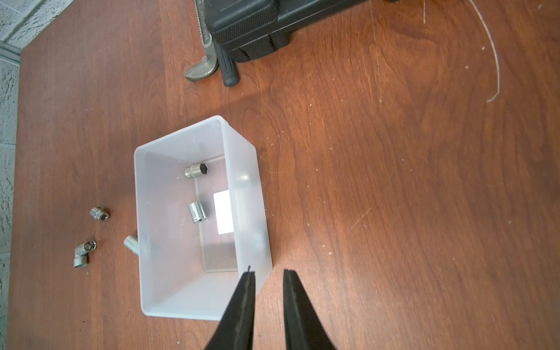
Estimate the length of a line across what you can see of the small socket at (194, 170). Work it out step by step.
Physical size: about 2.8 cm
Edge pixels: (184, 173), (207, 168)
Size in pixels = sqrt((207 - 184)^2 + (173 - 168)^2) = 24 px
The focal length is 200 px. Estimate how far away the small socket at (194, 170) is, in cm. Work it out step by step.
Depth = focal length * physical size / size in pixels = 200 * 2.8 / 24 = 23.3 cm
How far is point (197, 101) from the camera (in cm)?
26.8
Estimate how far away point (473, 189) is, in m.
0.155
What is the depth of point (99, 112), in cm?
36.8
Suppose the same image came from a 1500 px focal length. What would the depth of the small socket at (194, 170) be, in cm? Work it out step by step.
Depth = focal length * physical size / size in pixels = 1500 * 2.8 / 24 = 175.0 cm
